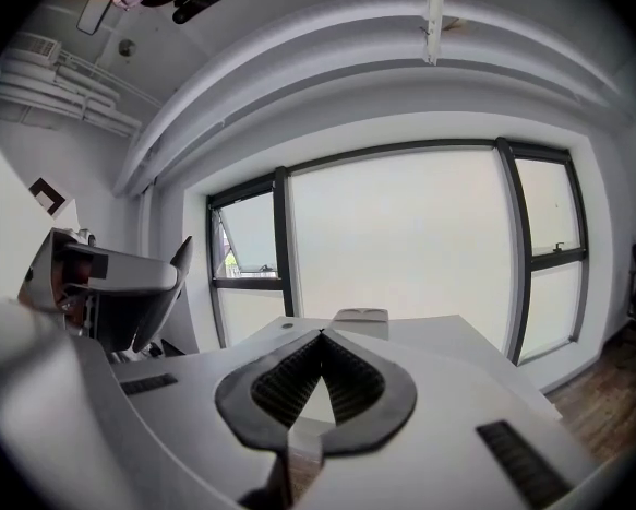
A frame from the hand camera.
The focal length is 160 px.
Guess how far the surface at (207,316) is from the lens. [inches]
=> 55.2
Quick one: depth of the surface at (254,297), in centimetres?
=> 136.2
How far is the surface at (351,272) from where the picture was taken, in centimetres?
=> 108.8
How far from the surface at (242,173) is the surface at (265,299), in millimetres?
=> 1043
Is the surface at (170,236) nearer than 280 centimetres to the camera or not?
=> Yep
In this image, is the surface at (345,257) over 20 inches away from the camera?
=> Yep
